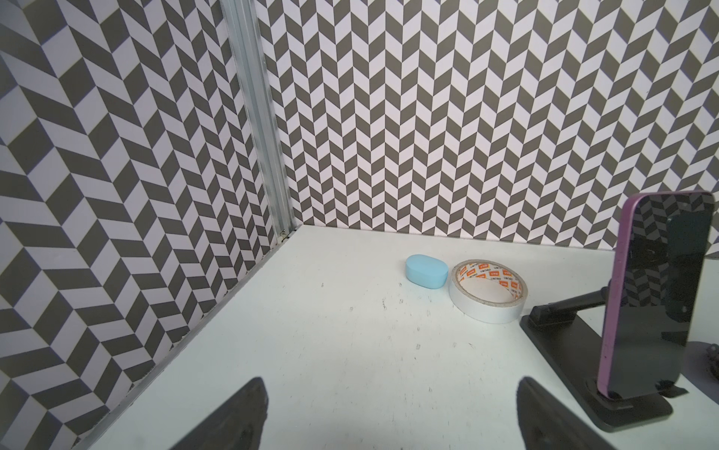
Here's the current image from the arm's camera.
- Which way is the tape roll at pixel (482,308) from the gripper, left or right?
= right
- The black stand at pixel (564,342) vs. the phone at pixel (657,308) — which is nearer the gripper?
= phone
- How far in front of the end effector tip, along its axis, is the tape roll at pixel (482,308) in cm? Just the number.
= 17.2
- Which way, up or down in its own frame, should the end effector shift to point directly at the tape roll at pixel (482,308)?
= down
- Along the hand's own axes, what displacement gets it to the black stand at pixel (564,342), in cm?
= right by 19.2, down by 12.0 and forward by 13.4
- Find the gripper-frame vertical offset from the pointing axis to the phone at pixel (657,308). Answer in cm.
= down by 3.6
